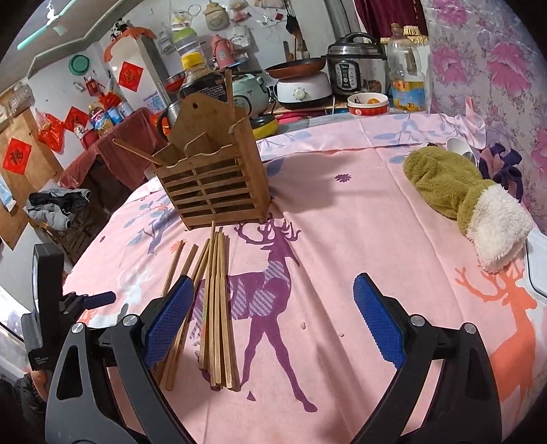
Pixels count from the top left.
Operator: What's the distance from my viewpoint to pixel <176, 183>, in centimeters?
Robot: Pixel <176, 183> sits about 28.1 centimeters away.
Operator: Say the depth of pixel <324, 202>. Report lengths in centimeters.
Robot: Around 28.3 centimeters.
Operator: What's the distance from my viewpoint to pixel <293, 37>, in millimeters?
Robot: I'd estimate 1524 millimeters.
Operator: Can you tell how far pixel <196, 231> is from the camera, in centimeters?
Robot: 32.7 centimeters from the camera.
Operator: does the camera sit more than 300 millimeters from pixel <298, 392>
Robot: No
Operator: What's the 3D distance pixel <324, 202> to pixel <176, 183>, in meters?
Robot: Approximately 0.212 meters.
